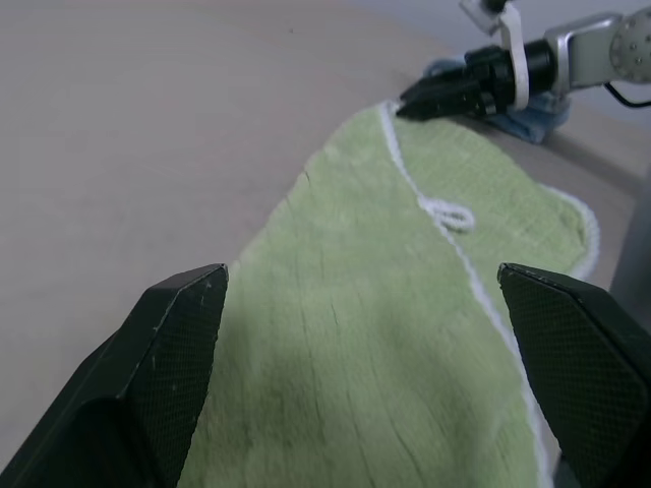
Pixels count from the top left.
### Depth to pixel x=39, y=281, please. In m, please. No need to be exact. Answer in JSON.
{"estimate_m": 0.17}

### Judging by depth only, is pixel x=188, y=300 nearer to the viewer than pixel x=604, y=251? Answer in JSON.
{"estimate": true}

### please estimate depth for pixel x=6, y=411
In m, please. No need to be exact. Answer in JSON.
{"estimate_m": 0.13}

### Pixel x=585, y=166 and pixel x=618, y=341: which of them is farther from the lens? Answer in JSON.
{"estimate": "pixel x=585, y=166"}

### What's the z-distance of pixel x=293, y=174 from the camera in m? No need to be exact. Answer in JSON.
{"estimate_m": 0.27}

